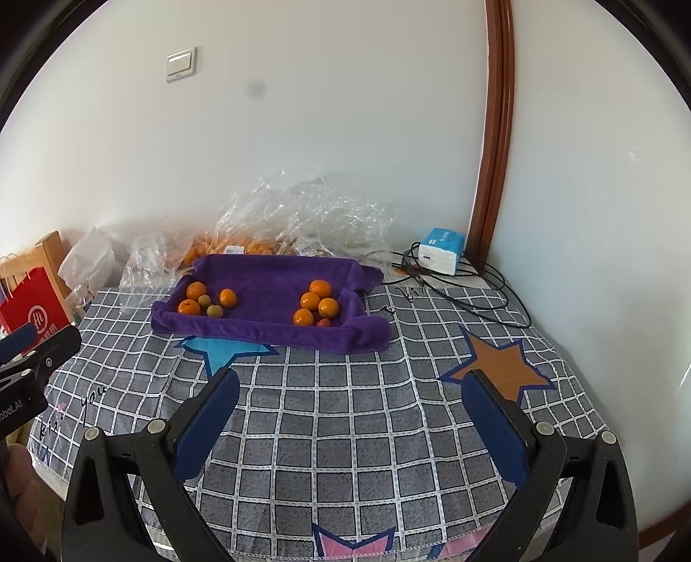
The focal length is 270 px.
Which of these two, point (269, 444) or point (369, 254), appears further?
point (369, 254)

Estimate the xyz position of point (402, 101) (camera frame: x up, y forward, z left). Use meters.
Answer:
(0.458, 0.501, -0.122)

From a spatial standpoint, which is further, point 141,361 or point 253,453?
point 141,361

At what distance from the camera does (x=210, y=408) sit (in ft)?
0.257

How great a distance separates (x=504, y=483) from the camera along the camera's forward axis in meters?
0.205

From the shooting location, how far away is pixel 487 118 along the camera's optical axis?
513mm

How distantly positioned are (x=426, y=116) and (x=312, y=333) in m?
0.564

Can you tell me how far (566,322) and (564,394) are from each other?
0.530ft

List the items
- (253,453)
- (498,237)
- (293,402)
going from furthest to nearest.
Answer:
(498,237) → (293,402) → (253,453)

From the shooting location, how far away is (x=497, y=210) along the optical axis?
61.1cm

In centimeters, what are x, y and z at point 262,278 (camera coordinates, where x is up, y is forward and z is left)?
(3.2, 51.2, 17.7)

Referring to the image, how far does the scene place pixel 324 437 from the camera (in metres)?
0.264

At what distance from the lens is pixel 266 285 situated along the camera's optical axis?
0.495 meters

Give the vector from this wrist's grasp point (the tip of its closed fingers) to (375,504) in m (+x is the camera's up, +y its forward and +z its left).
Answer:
(-0.171, 0.073, -0.022)

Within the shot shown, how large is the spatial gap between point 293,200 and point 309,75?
12.39 inches

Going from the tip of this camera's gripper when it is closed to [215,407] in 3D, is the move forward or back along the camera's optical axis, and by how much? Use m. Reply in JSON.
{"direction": "back", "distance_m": 0.047}

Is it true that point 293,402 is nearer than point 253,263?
Yes

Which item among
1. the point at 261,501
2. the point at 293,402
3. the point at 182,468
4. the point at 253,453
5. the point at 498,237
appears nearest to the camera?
the point at 182,468

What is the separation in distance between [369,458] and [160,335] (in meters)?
0.380

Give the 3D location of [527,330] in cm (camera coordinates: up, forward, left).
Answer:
(-7.0, 43.5, -34.3)

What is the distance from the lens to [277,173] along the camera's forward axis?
573mm

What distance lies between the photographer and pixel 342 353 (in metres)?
0.370

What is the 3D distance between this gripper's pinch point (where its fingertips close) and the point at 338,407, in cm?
20.0

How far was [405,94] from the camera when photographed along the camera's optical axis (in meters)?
0.491

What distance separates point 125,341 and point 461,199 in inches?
33.14

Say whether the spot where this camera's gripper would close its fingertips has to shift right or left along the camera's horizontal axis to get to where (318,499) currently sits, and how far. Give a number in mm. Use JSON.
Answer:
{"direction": "left", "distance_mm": 34}

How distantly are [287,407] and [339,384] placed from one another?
0.073 m
